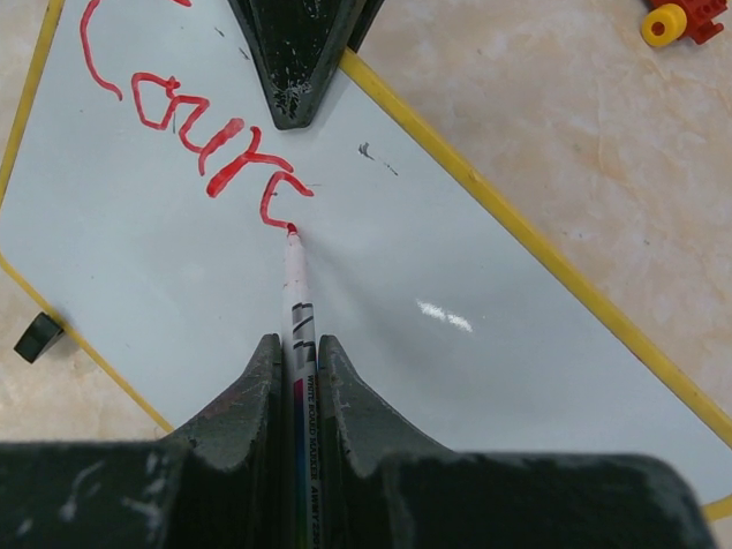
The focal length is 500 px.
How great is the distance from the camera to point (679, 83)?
0.413 metres

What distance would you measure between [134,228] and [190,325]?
5.1 cm

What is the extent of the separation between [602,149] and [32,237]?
1.256 feet

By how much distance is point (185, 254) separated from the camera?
0.687ft

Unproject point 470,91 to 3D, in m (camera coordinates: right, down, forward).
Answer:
(0.075, -0.132, 0.368)

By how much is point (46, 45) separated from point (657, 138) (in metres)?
0.410

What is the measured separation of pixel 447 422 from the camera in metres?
0.197

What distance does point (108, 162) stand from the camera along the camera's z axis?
0.202m

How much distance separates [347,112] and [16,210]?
185 millimetres

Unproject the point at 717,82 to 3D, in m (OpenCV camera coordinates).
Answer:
(0.278, -0.153, 0.422)

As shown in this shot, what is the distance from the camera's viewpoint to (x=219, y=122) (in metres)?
0.179

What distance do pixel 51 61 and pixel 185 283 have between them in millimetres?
105

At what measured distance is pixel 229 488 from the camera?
1.69 inches

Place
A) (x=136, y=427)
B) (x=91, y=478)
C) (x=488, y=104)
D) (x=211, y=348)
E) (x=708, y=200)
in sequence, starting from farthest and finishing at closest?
(x=708, y=200) → (x=488, y=104) → (x=136, y=427) → (x=211, y=348) → (x=91, y=478)

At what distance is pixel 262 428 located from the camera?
0.253ft

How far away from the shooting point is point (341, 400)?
92 millimetres

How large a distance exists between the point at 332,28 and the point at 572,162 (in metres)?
0.285

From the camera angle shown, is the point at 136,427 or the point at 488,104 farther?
the point at 488,104

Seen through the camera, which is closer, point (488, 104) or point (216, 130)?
point (216, 130)

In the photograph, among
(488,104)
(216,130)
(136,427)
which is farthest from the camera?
(488,104)

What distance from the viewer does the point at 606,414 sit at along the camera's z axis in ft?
0.567

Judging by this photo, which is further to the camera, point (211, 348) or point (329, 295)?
point (211, 348)

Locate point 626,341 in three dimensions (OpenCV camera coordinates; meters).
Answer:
(0.080, 0.021, 0.161)
